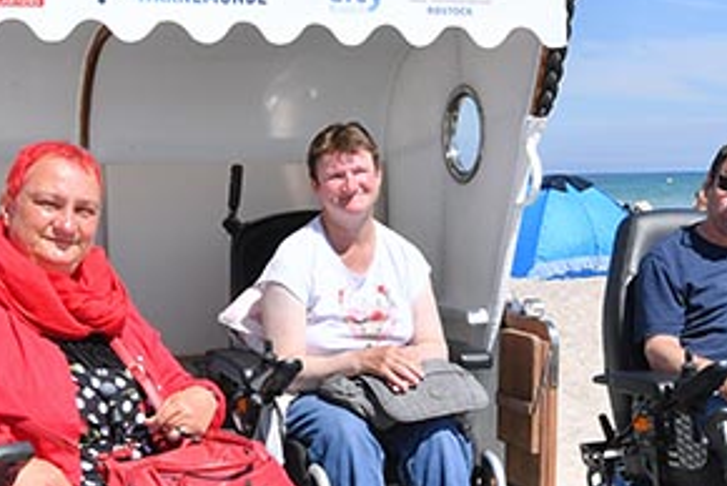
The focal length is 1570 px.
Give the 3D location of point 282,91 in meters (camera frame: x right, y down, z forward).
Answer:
(-0.30, -0.55, 5.73)

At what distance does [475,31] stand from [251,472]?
1725mm

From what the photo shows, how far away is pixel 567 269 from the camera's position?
20.3m

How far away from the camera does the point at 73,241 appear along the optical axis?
3.33 m

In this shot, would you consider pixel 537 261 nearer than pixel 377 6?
No

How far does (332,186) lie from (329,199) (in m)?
0.05

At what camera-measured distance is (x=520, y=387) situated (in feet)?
16.3

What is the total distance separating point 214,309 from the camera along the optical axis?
584 cm

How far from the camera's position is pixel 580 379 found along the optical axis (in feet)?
34.5

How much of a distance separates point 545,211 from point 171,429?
692 inches

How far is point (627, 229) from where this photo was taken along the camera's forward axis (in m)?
5.05

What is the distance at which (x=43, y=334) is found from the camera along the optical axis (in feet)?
10.8

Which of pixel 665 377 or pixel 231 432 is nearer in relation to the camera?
pixel 231 432

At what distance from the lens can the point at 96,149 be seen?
5520mm

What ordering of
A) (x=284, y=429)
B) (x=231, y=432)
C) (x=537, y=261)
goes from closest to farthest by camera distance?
(x=231, y=432), (x=284, y=429), (x=537, y=261)

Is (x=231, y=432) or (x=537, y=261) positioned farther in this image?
(x=537, y=261)

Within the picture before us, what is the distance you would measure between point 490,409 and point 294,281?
102 centimetres

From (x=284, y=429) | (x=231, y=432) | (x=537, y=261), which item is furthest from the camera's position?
(x=537, y=261)

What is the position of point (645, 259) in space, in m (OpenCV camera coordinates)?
(0.84, 0.05, 4.84)

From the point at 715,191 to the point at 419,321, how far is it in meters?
0.95

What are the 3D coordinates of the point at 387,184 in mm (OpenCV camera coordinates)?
(85, -216, 5862)

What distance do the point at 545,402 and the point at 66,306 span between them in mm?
1952

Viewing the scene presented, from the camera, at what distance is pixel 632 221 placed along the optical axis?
5.07m
